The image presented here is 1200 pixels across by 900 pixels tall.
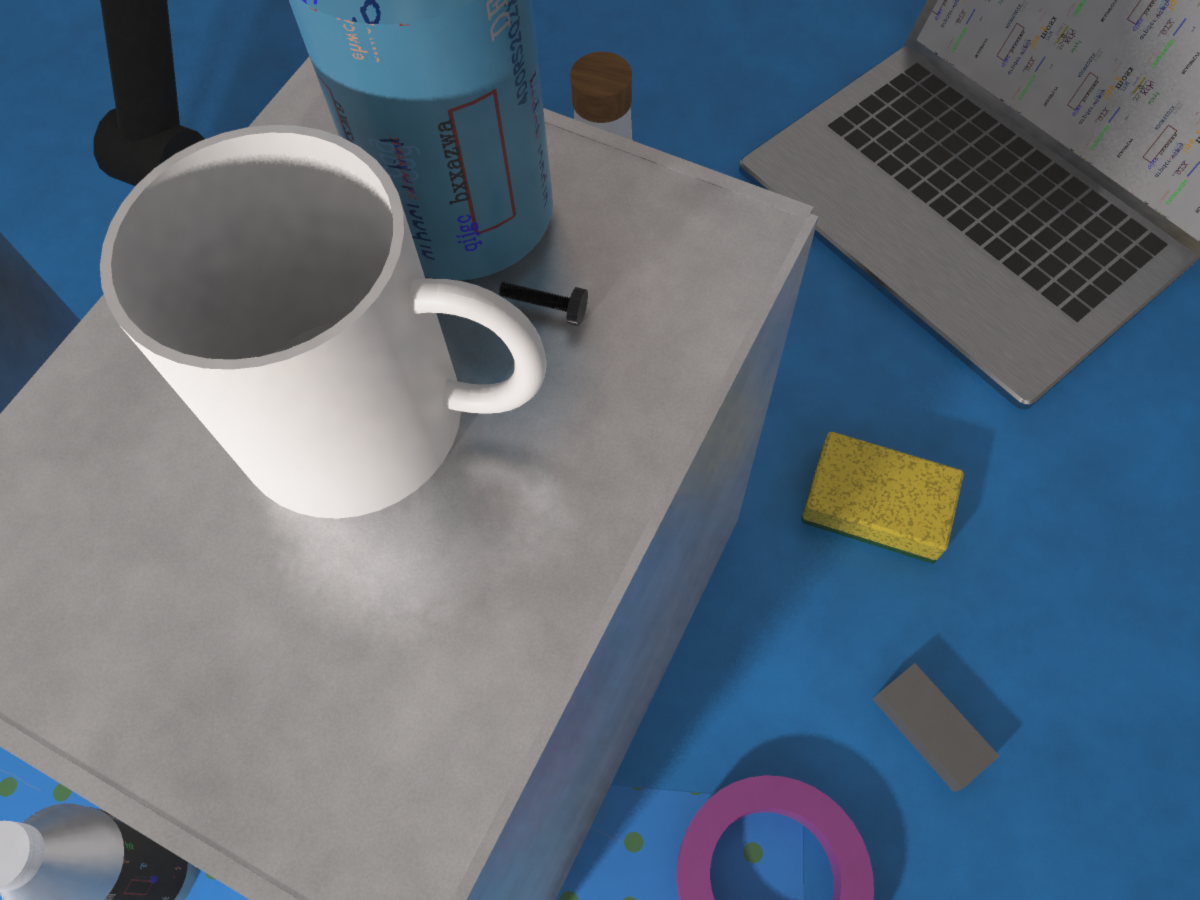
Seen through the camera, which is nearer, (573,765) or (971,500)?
(573,765)

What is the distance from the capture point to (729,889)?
59.0 cm

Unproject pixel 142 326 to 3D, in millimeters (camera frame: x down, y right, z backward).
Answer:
(-35, -130, -278)

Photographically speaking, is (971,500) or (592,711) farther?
(971,500)

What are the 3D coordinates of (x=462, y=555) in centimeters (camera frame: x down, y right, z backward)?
(3.6, -4.7, -33.7)

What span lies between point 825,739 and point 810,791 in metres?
0.045

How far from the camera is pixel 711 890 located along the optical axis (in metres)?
0.568

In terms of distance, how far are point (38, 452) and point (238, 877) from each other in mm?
173

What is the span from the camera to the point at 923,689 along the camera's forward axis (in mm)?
620

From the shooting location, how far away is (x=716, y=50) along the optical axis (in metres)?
0.895

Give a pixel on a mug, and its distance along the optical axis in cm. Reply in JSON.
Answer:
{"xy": [280, 279], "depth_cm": 34.5}

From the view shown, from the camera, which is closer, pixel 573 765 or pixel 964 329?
pixel 573 765

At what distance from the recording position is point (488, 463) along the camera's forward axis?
352 millimetres

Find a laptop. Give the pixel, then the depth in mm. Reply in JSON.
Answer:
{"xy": [1011, 176], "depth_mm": 806}

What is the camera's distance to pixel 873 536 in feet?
2.196

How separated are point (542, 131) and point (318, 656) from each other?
0.198m

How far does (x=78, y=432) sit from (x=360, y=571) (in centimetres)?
12.4

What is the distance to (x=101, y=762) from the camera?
1.017 feet

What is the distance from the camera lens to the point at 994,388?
2.400 feet
